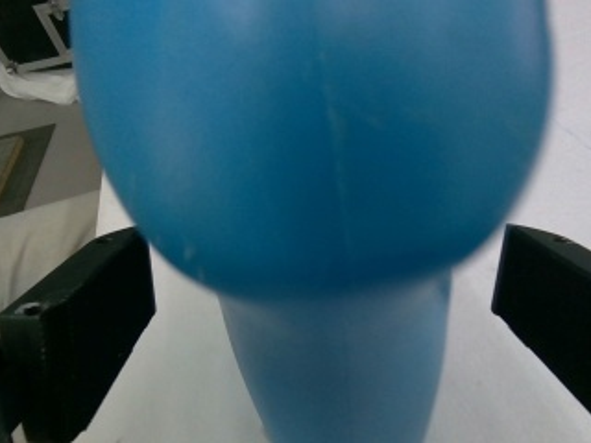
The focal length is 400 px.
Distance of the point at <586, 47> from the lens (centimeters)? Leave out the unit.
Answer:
31.7
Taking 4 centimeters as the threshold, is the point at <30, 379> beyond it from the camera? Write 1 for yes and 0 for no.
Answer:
1
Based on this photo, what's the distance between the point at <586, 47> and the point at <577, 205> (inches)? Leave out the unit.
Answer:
7.2
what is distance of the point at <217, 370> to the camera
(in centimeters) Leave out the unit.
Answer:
17.8
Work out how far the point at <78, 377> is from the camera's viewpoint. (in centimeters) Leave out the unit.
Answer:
6.7
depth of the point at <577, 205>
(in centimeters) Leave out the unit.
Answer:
21.5
